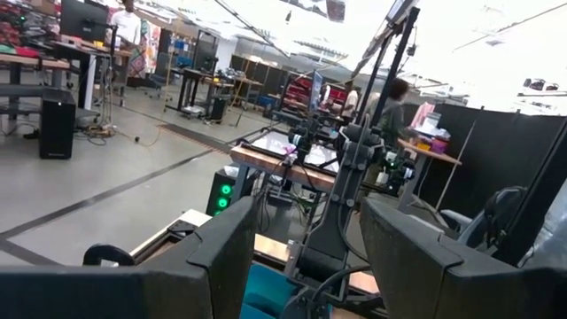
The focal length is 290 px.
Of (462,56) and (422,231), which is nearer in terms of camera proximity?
(422,231)

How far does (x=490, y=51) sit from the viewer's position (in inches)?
162.68

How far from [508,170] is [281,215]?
2408mm

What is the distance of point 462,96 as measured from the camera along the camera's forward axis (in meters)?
4.500

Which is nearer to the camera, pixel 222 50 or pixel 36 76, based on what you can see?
pixel 36 76

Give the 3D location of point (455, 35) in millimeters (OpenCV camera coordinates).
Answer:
(2590, -1913, 4315)

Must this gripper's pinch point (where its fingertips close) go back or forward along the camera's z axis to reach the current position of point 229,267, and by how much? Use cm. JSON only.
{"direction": "back", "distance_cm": 4.0}

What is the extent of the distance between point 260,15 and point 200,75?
5.166 feet

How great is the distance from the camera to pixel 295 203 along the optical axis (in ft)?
9.220

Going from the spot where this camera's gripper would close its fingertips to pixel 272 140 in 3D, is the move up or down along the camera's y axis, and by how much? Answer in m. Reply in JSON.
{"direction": "up", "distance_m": 0.180}

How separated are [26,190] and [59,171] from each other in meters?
0.416

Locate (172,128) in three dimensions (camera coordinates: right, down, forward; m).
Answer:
(-1.918, -0.559, 4.864)

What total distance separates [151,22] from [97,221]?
474.9 cm

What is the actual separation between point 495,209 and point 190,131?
4432 mm

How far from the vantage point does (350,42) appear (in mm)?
4996

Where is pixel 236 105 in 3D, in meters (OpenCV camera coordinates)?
(-1.014, -1.173, 5.928)

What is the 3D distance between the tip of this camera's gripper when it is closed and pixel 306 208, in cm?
279.0

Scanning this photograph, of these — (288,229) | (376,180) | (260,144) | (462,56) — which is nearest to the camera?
(376,180)

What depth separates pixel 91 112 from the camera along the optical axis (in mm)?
3720

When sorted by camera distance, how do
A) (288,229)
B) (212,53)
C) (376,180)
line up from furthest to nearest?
1. (212,53)
2. (288,229)
3. (376,180)

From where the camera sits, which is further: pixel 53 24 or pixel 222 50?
pixel 222 50

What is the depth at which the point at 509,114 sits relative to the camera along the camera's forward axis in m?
3.215

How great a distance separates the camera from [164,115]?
17.785ft

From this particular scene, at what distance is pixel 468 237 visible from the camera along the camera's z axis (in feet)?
5.573

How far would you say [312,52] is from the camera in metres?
5.195

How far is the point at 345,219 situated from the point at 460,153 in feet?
12.809

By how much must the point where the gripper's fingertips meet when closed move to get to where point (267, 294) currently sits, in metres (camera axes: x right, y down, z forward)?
(-0.047, 0.264, 0.501)
